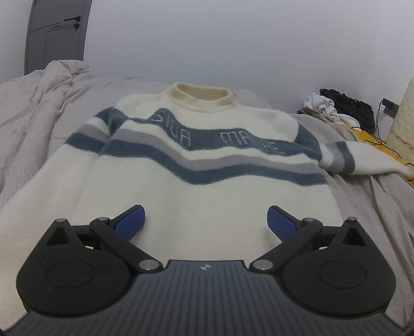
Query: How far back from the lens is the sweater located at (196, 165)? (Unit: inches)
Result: Along the camera's viewing axis, the sweater located at (196, 165) is 10.3 in out.
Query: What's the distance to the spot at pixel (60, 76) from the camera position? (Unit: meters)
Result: Seen from the camera, the spot at pixel (60, 76) lies at a depth of 0.482 m.
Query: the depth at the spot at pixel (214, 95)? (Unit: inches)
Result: Relative to the camera, the spot at pixel (214, 95) sits at a depth of 20.0 in.
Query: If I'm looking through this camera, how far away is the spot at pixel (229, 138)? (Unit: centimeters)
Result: The distance between the lens and the spot at pixel (229, 138) is 34.8 cm.
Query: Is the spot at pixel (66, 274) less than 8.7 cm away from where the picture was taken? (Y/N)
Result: Y
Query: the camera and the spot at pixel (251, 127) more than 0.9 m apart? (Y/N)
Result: N
